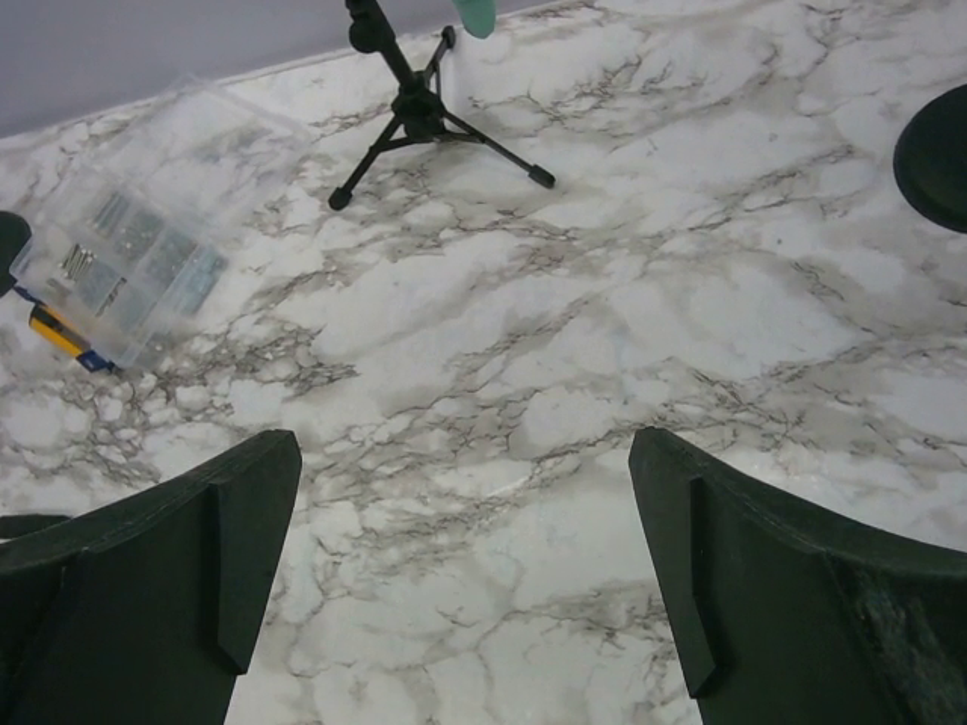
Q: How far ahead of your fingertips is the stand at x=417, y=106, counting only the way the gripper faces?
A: 0.373 meters
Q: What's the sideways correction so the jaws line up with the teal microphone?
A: 0.005 meters right
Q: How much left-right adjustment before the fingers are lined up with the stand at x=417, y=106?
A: 0.046 meters left
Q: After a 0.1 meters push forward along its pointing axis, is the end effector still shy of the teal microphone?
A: yes
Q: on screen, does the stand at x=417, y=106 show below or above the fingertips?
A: above
